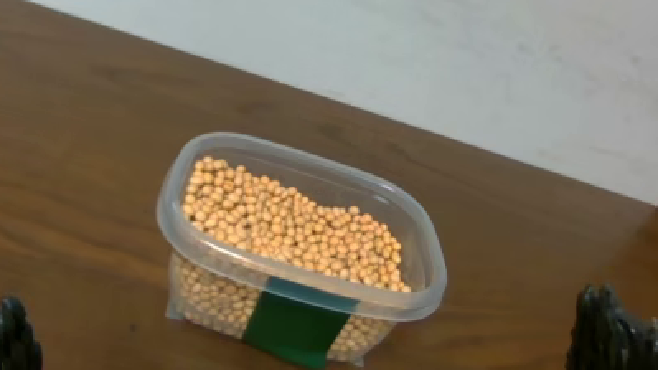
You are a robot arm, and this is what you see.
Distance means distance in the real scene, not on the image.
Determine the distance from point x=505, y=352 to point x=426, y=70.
0.357 m
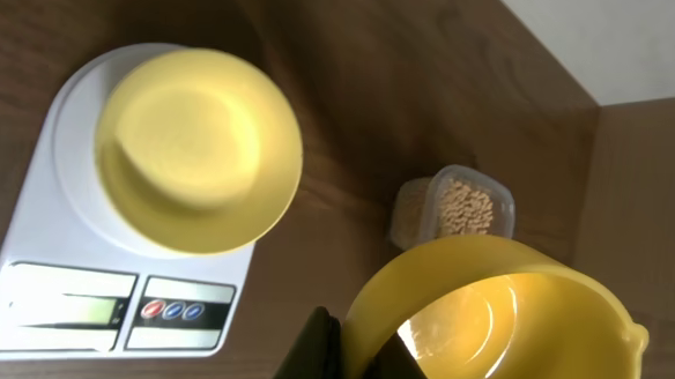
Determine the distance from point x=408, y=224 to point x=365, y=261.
0.063 m
